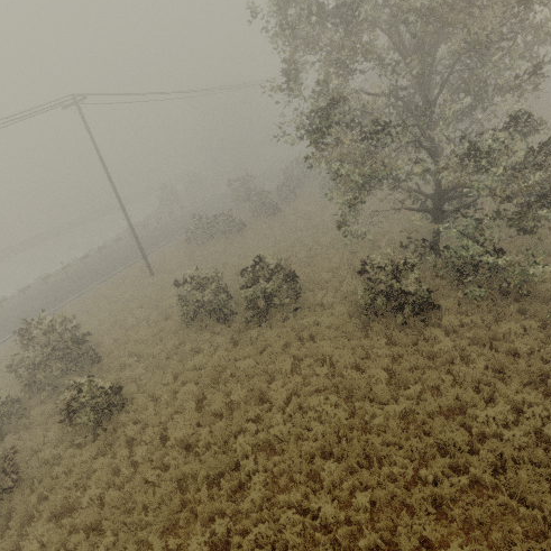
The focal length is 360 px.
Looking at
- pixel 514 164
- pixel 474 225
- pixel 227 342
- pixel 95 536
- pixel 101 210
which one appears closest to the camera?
pixel 95 536

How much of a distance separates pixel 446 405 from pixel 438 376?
1002mm

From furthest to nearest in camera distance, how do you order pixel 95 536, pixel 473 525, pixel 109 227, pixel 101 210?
1. pixel 101 210
2. pixel 109 227
3. pixel 95 536
4. pixel 473 525

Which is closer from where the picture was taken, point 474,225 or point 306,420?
point 306,420

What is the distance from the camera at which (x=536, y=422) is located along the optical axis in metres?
8.69

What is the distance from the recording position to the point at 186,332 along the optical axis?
56.4ft

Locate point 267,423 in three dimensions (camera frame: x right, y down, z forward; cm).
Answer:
(-26, 455, 1080)

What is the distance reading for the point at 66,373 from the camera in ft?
50.3

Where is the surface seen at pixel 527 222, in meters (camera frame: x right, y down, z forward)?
(7.80, -1.61, 11.61)

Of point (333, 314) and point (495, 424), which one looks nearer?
point (495, 424)

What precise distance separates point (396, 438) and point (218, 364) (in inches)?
293

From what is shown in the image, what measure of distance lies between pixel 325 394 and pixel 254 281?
6184 mm

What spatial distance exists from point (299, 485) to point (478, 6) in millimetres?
13392

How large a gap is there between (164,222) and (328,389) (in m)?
34.9

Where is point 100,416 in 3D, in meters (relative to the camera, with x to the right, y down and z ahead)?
(-6.64, 5.36, 13.05)

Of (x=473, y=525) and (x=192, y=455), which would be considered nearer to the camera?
(x=473, y=525)

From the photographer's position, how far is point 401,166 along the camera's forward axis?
12.1 meters

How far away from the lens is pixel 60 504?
998cm

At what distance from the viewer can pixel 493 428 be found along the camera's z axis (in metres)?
8.88

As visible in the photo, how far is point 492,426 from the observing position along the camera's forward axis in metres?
8.98

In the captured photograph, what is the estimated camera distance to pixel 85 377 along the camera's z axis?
494 inches

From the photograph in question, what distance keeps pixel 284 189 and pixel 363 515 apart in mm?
29423
